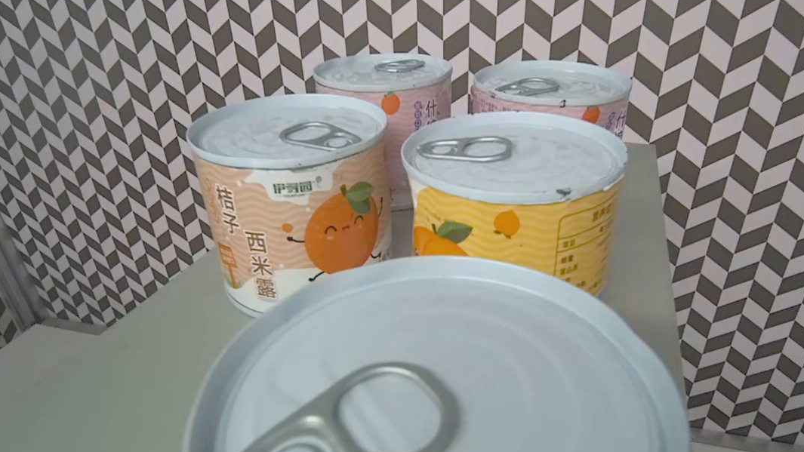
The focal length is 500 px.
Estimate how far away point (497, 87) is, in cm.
23.6
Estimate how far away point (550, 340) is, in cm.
9.1
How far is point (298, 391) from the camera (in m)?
0.081
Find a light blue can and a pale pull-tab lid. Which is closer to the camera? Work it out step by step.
Light blue can: at (440, 435), depth ≈ 7.3 cm
Pale pull-tab lid: at (455, 149), depth ≈ 17.3 cm
Compare the depths: 7.3 < 17.3
Answer: light blue can
